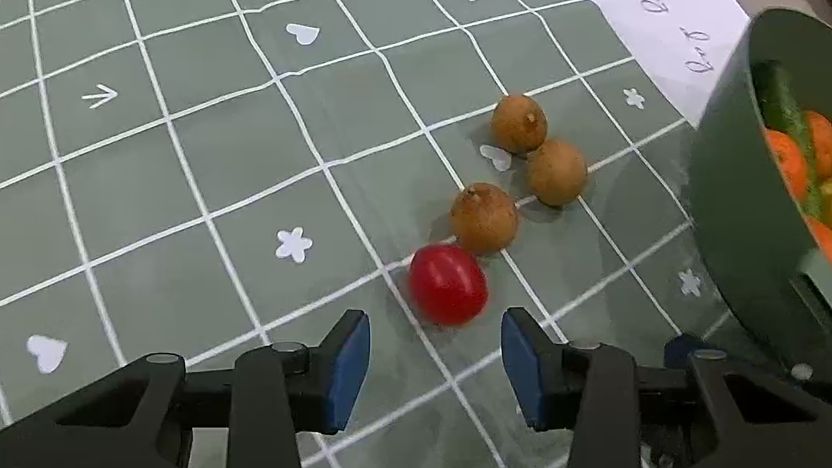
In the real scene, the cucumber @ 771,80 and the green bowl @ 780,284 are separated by 127 mm, point to point.
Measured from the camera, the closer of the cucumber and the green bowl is the green bowl.
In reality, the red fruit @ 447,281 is 26 mm wide.
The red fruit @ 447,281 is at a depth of 192 mm.
